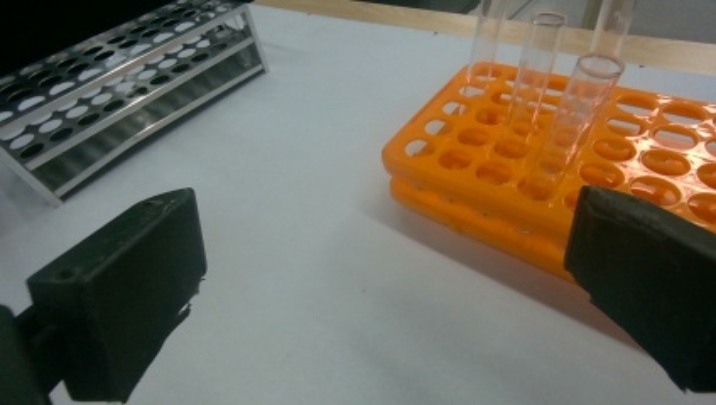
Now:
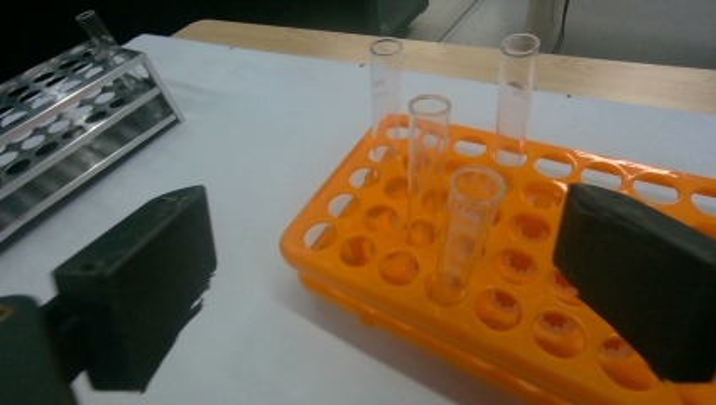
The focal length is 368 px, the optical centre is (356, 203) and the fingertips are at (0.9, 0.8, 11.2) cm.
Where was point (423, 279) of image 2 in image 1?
[515, 181]
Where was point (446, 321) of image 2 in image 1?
[536, 212]
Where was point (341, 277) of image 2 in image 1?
[440, 178]
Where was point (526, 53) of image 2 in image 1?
out of view
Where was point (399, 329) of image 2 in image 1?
[485, 232]
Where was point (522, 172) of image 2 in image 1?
[606, 109]
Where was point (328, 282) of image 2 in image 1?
[425, 184]
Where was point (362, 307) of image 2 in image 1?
[451, 213]
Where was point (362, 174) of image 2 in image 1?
[454, 105]
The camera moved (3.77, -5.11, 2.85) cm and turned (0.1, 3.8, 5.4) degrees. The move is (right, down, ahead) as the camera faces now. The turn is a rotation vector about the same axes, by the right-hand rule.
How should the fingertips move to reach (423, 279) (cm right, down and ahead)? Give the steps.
Same point in image 1: (515, 181)
Lens distortion: small
Corrected for the turn = (515, 181) rotated by (-0.1, -3.8, -5.4) degrees = (484, 169)
Disparity in y = 169 − 279 = -110 px
Pixels from centre = 169 − 203 = -34 px
Depth = (focal length × move down − pixels from centre × move ahead) / disparity = (368 × (-5.11) − (-34) × 2.85) / (-110) = (-1880.48 − (-96.9)) / (-110) = -1783.58 / (-110) = 16.2 cm
Right of the camera = (x − centre x) × depth / focal length = (423 − 356) × 16.2 / 368 = 2.9 cm
Down from the camera = (y − centre y) × depth / focal length = (279 − 203) × 16.2 / 368 = 3.3 cm
Offset = (right, down, depth) − fingertips = (2.9, 3.3, 16.2) − (0.9, 0.8, 11.2) = (2.0, 2.5, 5.0) cm
Would the fingertips close on that exact spot? no
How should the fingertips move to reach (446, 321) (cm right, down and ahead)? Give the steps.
Same point in image 1: (536, 212)
Lens distortion: small
Corrected for the turn = (536, 212) rotated by (-0.1, -3.8, -5.4) degrees = (507, 197)
Disparity in y = 197 − 321 = -124 px
Pixels from centre = 197 − 203 = -6 px
Depth = (focal length × move down − pixels from centre × move ahead) / disparity = (368 × (-5.11) − (-6) × 2.85) / (-124) = (-1880.48 − (-17.1)) / (-124) = -1863.38 / (-124) = 15.0 cm
Right of the camera = (x − centre x) × depth / focal length = (446 − 356) × 15.0 / 368 = 3.7 cm
Down from the camera = (y − centre y) × depth / focal length = (321 − 203) × 15.0 / 368 = 4.8 cm
Offset = (right, down, depth) − fingertips = (3.7, 4.8, 15.0) − (0.9, 0.8, 11.2) = (2.8, 4.0, 3.8) cm
Would the fingertips close on that exact spot? no
